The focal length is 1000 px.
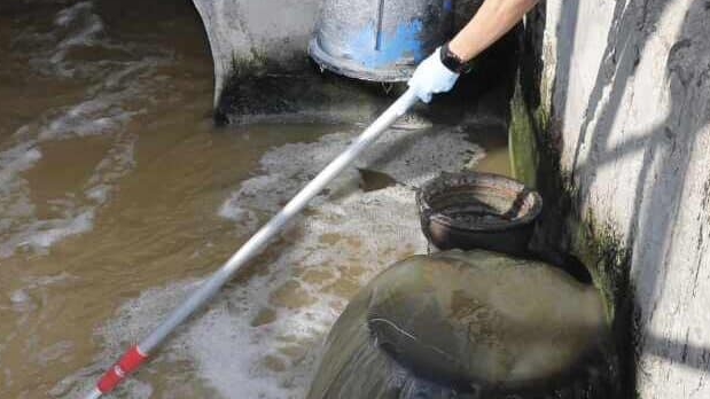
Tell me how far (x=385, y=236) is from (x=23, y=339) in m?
1.83

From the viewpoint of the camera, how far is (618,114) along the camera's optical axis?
3520 mm

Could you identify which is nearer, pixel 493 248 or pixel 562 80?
pixel 493 248

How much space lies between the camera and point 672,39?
9.81 ft

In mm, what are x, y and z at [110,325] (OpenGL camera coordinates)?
(-1110, -566, -4538)

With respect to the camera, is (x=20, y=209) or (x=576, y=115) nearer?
(x=576, y=115)

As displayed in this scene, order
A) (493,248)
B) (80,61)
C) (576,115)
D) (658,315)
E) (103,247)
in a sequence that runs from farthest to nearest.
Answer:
(80,61), (103,247), (576,115), (493,248), (658,315)

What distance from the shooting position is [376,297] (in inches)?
129

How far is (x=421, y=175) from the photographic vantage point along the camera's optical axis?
562 cm

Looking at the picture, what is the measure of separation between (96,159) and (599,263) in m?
3.18

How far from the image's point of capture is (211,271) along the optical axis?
4872 millimetres

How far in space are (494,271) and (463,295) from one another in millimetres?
180

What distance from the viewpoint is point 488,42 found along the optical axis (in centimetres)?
312

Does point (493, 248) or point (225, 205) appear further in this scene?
point (225, 205)

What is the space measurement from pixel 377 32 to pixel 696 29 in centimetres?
231

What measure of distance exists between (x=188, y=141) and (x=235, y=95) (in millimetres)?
409

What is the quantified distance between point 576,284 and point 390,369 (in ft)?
2.37

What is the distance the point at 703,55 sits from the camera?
268cm

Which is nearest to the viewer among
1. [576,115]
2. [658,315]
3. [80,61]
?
[658,315]

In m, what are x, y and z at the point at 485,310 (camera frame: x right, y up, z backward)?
(0.40, -0.33, -3.09)

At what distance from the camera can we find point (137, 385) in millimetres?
4211

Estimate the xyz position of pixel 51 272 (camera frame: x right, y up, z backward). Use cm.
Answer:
(-149, -35, -487)

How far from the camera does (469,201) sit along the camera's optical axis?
13.0 feet
